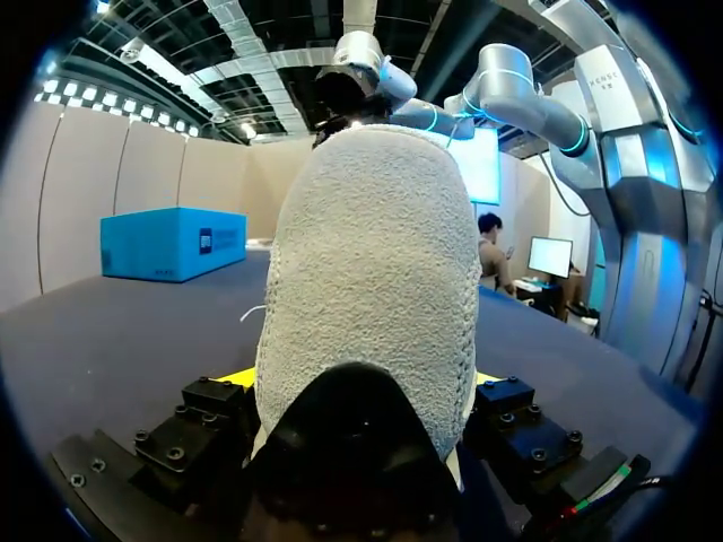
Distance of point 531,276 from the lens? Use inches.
That's 87.0 inches.
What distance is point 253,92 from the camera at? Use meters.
Close to 3.547 meters.
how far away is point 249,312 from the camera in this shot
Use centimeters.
That's 26.1 centimeters.
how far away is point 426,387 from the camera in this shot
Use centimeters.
That's 5.5 centimeters.
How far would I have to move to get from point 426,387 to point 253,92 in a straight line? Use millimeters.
My estimate is 5719 millimeters.
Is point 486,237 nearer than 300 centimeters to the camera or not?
yes
